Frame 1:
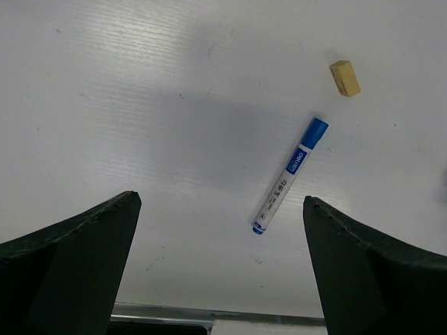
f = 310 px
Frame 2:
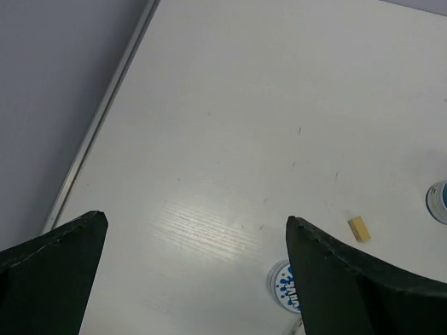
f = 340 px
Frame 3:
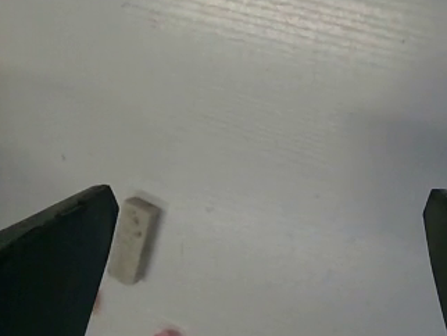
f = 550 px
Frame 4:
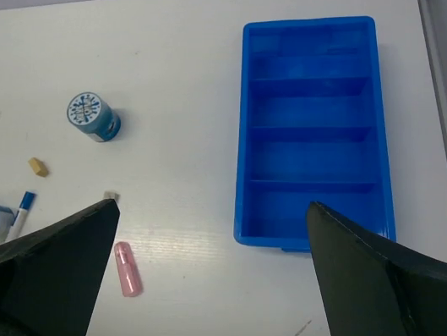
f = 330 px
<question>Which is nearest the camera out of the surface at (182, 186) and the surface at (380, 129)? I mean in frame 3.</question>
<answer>surface at (380, 129)</answer>
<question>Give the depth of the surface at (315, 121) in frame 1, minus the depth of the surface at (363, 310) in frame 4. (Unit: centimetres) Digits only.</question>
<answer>21.6</answer>
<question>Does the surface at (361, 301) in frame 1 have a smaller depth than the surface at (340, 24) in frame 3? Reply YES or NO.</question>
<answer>YES</answer>
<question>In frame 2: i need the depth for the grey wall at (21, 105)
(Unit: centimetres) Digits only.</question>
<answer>43.7</answer>
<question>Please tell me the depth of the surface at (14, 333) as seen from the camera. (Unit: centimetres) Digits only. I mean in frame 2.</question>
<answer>7.8</answer>
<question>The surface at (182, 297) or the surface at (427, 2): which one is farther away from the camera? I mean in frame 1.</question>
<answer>surface at (182, 297)</answer>
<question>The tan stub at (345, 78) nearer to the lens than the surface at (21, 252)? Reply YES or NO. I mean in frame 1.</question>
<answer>NO</answer>
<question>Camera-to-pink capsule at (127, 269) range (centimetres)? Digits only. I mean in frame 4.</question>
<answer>52.0</answer>
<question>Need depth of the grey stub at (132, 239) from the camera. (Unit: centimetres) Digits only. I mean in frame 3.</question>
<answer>34.7</answer>
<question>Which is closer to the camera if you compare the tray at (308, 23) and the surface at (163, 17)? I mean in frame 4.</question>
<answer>tray at (308, 23)</answer>
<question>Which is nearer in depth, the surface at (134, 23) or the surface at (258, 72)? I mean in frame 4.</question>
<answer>surface at (258, 72)</answer>
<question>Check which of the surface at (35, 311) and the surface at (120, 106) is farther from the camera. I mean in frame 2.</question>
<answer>surface at (120, 106)</answer>
